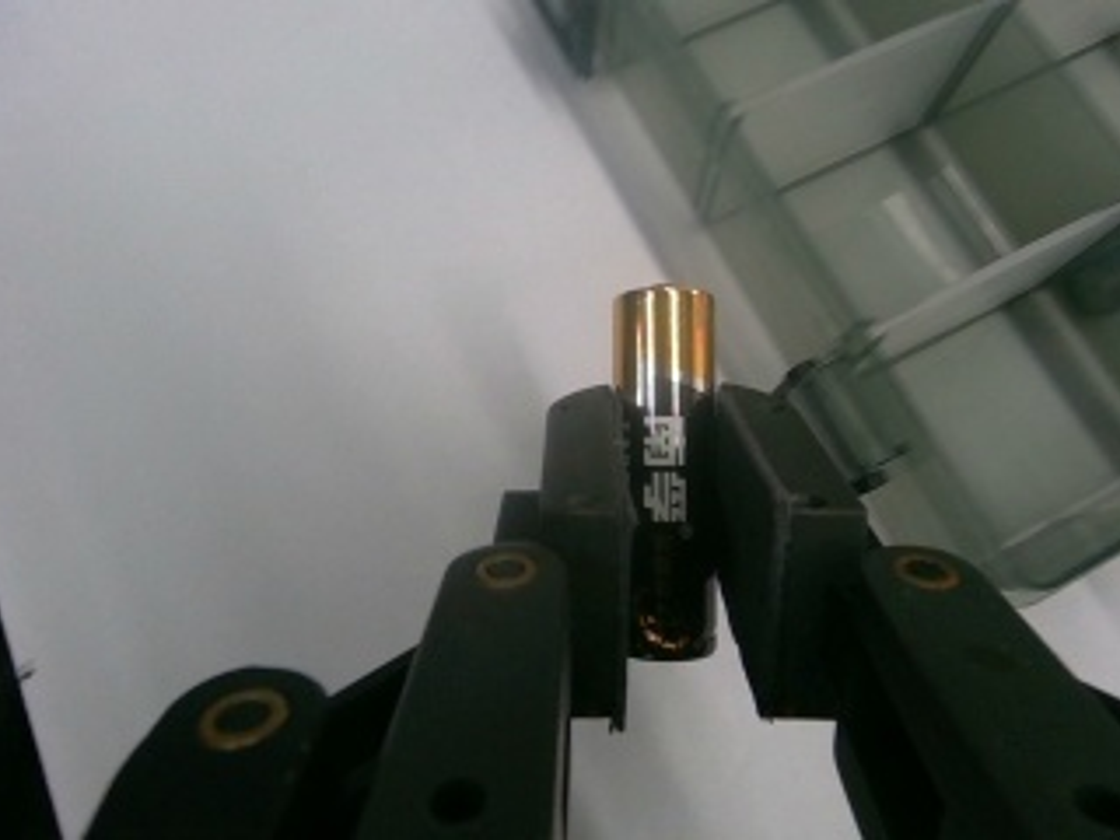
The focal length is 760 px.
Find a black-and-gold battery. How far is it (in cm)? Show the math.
Position in the image: (663, 313)
Edges: (663, 285), (663, 659)
Size in the image = 659 - 285 = 374 px
Real size ≈ 4.5 cm
Distance = focal length × real size / size in the image = 760 × 4.5 / 374 = 9.1 cm
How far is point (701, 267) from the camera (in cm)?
17.7
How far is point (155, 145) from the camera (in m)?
0.184
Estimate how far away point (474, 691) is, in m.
0.054
